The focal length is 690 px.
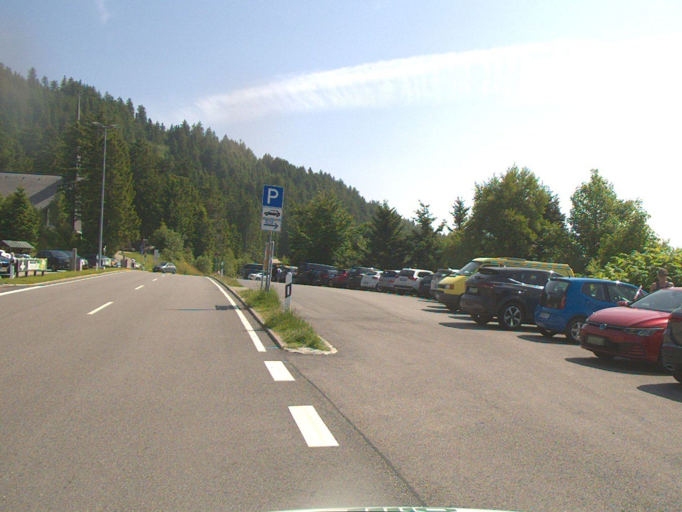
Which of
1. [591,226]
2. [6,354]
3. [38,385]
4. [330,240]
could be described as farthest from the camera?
[330,240]

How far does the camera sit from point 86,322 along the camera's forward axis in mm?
14342

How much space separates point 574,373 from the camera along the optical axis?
34.7 ft

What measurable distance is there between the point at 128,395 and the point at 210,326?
23.2ft

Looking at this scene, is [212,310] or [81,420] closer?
[81,420]

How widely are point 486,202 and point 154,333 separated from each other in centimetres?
3546

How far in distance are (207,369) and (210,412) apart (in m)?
2.57

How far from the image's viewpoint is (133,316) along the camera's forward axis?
1603cm

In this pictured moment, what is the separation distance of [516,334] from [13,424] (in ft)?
41.7

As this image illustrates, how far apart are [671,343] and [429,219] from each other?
54788mm

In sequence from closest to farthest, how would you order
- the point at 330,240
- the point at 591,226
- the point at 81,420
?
1. the point at 81,420
2. the point at 591,226
3. the point at 330,240

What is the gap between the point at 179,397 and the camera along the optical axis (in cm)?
729

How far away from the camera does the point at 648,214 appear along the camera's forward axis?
96.4 feet

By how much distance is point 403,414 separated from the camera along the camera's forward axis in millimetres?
6782

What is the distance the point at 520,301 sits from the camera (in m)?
18.2

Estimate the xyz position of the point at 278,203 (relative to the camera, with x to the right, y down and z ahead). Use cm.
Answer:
(-182, -146, 1998)

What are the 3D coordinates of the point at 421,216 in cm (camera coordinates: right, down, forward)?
(752, -350, 6424)

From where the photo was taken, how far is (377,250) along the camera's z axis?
210 feet

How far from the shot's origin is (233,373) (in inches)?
350

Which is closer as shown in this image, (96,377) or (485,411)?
(485,411)

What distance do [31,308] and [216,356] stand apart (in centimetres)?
907

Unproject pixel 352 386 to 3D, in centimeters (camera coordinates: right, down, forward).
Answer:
(14, 148, 822)

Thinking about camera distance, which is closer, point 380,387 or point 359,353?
point 380,387
